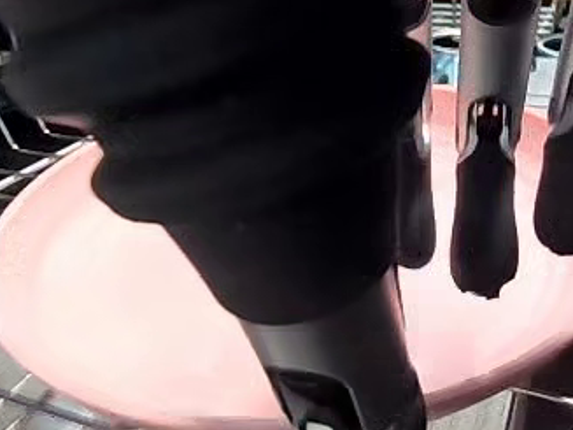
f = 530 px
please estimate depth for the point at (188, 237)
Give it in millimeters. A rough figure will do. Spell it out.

fifty-six millimetres

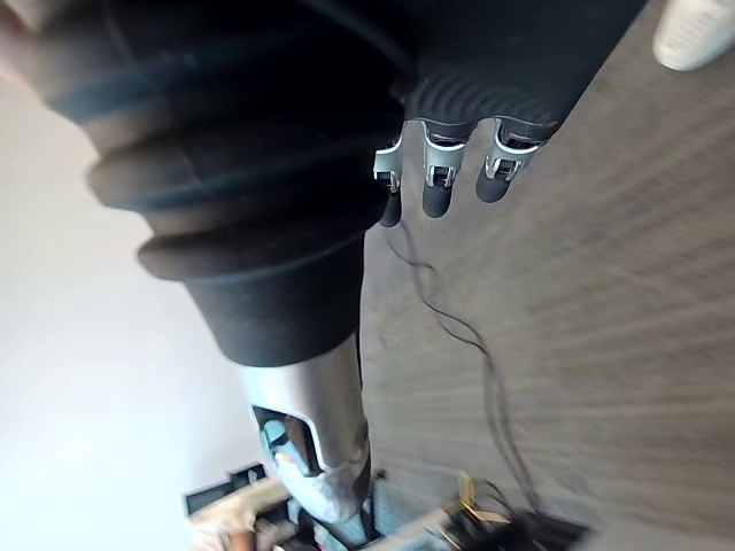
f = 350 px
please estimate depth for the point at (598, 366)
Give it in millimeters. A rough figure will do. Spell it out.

seven hundred seventy millimetres

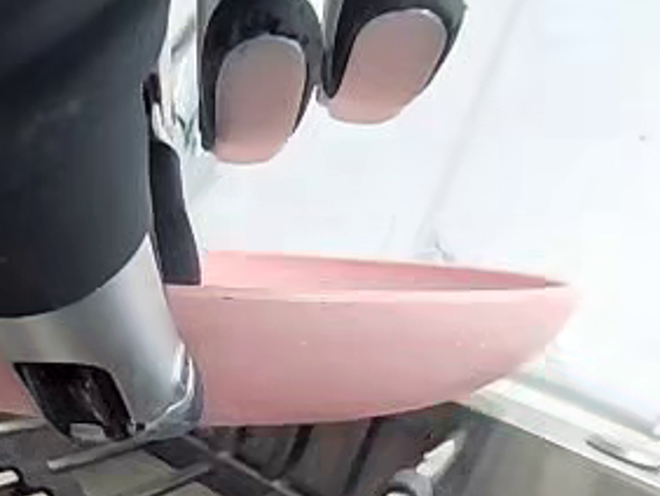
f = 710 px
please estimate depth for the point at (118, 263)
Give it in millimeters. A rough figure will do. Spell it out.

seventy-two millimetres

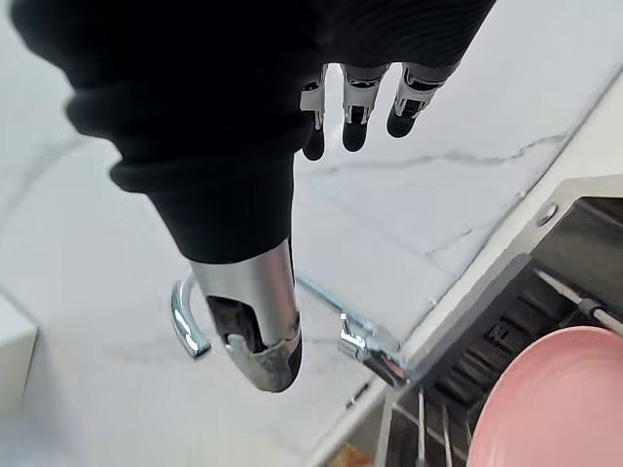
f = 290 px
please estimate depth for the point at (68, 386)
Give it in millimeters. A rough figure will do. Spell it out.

six hundred thirty millimetres

